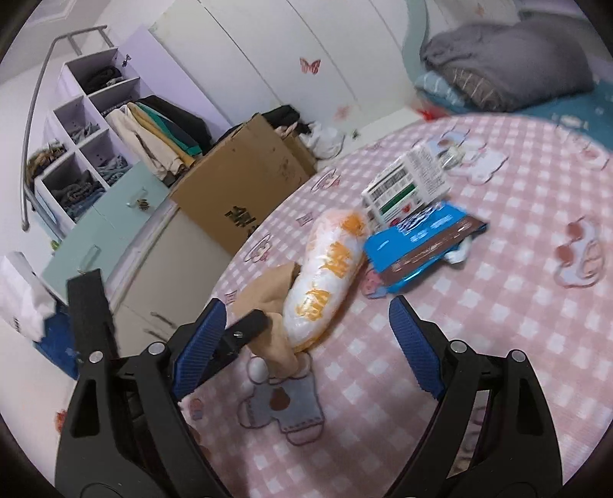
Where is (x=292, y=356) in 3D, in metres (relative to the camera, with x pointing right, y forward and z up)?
(-0.012, 0.161, -0.092)

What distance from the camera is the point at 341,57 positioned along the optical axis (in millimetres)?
1046

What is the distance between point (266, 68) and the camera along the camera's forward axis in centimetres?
111.0

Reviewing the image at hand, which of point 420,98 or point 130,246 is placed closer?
point 130,246

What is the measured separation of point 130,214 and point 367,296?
1024mm

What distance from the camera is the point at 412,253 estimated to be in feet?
0.502

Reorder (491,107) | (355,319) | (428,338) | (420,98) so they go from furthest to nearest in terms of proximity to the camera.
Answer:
(420,98) → (491,107) → (355,319) → (428,338)

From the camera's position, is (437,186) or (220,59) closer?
(437,186)

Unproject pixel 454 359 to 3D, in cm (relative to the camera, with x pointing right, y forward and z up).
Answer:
(5.1, 6.2, -4.3)

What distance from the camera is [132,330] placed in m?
0.580

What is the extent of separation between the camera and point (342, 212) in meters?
0.197

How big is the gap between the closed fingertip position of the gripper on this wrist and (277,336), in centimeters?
6.0

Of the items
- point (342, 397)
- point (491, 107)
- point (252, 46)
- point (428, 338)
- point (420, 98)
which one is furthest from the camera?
point (420, 98)

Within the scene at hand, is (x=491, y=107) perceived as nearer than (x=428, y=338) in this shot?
No

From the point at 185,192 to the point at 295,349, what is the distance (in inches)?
35.50

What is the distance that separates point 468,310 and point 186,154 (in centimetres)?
122.6

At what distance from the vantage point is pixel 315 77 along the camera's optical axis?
1.144 m

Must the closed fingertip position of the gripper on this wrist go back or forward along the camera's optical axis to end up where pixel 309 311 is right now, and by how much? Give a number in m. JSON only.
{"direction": "forward", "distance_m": 0.029}

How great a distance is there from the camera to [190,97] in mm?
1152

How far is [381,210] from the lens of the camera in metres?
0.180

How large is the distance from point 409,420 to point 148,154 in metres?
1.258

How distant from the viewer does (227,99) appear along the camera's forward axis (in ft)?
4.038

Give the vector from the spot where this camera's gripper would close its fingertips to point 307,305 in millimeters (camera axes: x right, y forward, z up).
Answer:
(-1, 31, -12)

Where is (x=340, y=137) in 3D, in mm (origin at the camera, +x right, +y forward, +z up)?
(186, 1254, 557)

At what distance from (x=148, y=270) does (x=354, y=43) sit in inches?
58.88

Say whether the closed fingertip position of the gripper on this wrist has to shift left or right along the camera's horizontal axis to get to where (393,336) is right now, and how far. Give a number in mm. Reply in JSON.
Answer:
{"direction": "right", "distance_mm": 57}

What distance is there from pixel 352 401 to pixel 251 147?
810mm
